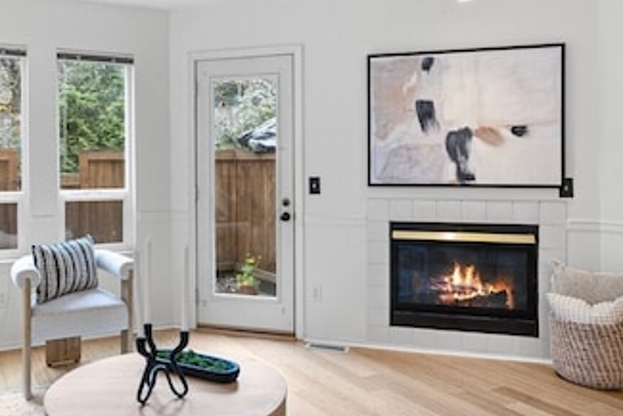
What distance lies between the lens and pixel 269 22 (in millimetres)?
4593

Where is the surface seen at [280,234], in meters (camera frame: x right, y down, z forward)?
(-0.23, 0.19, 4.70)

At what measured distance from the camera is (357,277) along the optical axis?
4.58 meters

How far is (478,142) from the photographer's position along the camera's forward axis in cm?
427

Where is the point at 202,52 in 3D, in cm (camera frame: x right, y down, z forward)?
(-80, -114, 469)

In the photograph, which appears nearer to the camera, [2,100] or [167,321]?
[2,100]

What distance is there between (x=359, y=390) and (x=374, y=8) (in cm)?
244

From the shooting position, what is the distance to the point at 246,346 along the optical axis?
449 centimetres

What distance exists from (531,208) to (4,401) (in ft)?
10.6

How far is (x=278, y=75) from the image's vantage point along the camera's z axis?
15.2 feet

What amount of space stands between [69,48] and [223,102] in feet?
3.75

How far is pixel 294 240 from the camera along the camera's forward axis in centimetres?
468

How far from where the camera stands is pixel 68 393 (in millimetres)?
2265

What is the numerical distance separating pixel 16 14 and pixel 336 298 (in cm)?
290

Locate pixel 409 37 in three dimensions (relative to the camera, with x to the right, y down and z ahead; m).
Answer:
(0.63, -1.12, 4.38)

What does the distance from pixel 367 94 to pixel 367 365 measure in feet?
5.74

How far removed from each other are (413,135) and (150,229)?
1978 millimetres

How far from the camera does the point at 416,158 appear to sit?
173 inches

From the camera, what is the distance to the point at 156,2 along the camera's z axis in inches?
175
